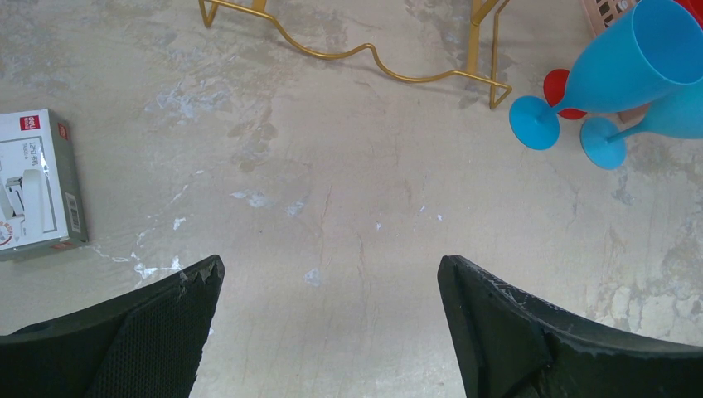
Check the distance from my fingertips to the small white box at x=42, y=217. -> That's about 262 millimetres.
